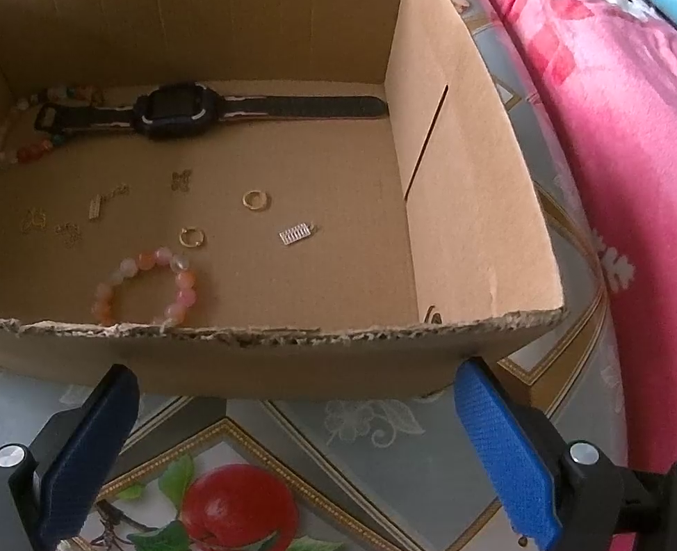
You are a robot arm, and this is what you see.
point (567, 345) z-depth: 0.218 m
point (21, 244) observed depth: 0.207 m
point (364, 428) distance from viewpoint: 0.191 m
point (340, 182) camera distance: 0.248 m
